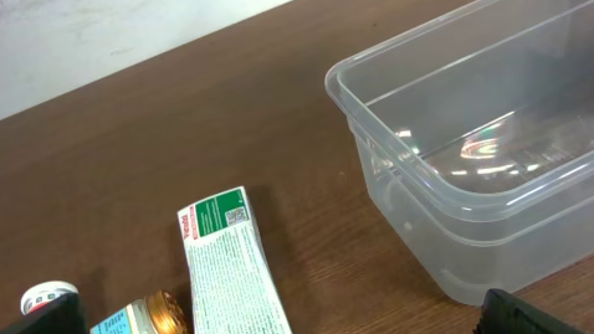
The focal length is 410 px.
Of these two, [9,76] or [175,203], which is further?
[9,76]

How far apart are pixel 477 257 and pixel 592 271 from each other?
0.085 metres

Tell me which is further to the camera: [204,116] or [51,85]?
[51,85]

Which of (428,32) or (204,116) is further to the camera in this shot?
(204,116)

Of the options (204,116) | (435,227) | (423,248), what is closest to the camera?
(435,227)

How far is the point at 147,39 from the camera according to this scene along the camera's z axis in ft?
1.802

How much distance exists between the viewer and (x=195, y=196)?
0.333 metres

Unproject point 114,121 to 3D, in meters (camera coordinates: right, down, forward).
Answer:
(-0.210, -0.053, 0.458)

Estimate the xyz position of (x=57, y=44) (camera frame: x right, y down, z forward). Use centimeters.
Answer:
(-31.2, -16.0, 51.6)

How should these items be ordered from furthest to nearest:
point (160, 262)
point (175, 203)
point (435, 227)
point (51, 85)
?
point (51, 85) > point (175, 203) > point (160, 262) > point (435, 227)

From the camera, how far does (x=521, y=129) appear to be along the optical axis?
29.6 cm

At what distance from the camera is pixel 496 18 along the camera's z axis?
25.1 centimetres

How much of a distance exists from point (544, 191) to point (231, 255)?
0.541 ft

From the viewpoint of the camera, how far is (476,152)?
29.1 cm

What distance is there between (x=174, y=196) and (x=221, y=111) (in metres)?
0.117

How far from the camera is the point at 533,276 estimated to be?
0.210 m

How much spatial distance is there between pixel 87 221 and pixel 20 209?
9.5cm

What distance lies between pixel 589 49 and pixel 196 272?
31.5 cm

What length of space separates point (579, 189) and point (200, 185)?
263 mm

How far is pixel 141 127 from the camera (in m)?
0.435

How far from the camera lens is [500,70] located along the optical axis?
27.8 cm

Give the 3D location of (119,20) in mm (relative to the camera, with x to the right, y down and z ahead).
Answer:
(-233, -193, 524)

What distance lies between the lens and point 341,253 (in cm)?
25.9
